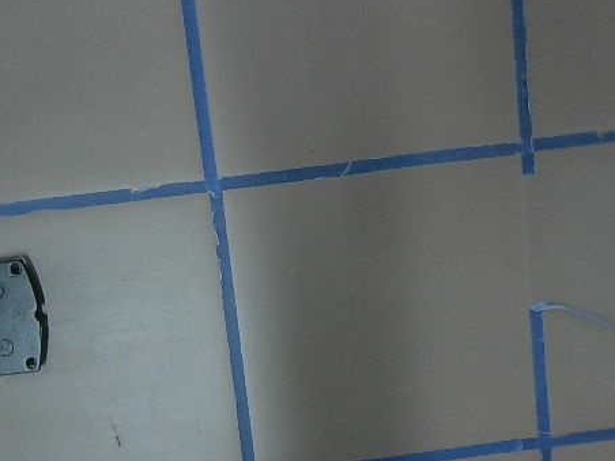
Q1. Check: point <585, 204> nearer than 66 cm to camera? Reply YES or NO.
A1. YES

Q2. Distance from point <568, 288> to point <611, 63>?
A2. 17.4 cm

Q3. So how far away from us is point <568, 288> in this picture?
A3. 51.1 cm

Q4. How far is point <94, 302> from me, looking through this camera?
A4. 48.1 cm

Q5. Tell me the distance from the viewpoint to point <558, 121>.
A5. 50.2 cm

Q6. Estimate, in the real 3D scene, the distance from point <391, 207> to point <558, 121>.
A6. 14.2 cm

